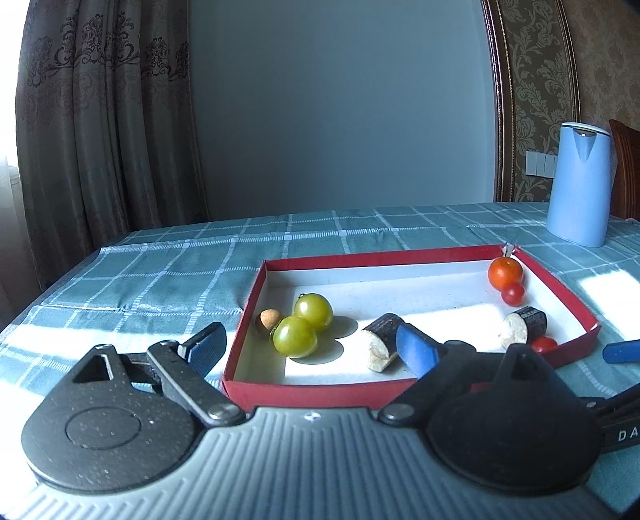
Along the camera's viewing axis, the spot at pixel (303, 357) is 9.2in out.
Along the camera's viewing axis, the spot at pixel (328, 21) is 35.2in out.
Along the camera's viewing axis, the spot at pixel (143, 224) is 35.2in out.
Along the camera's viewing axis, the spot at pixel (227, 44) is 39.1in out.
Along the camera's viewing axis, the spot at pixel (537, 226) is 19.2in out.
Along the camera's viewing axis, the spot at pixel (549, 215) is 18.5in out.
